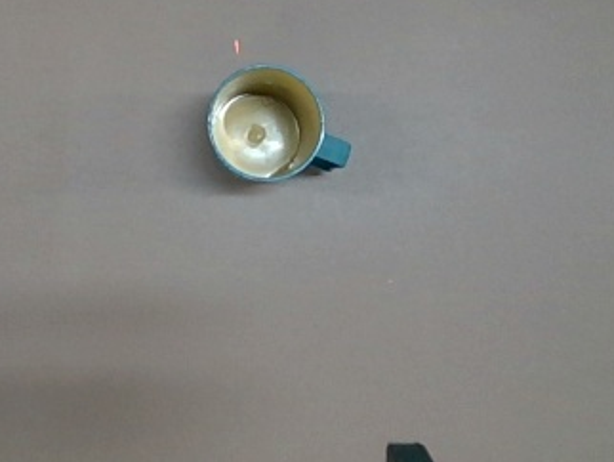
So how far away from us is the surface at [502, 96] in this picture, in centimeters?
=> around 63.9 centimeters
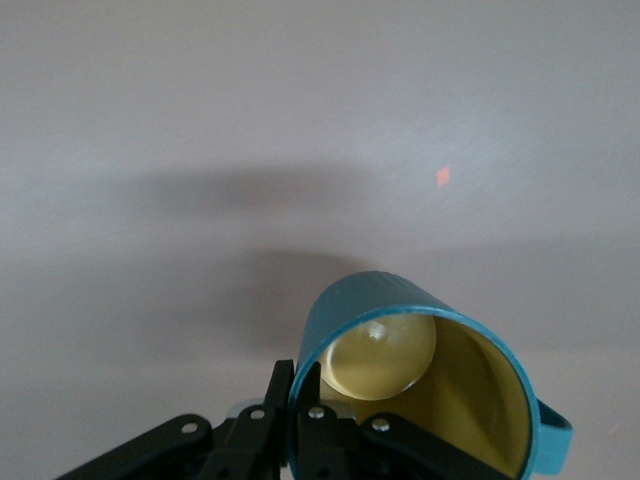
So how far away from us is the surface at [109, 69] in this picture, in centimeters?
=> around 26.5 centimeters
